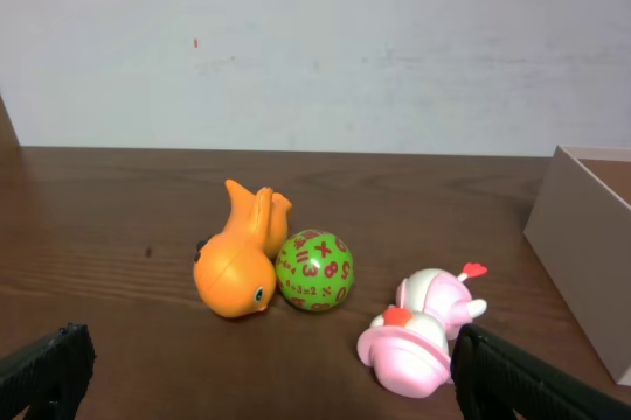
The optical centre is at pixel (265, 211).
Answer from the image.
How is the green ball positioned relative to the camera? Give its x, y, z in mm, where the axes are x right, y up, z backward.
(37, -39, -296)
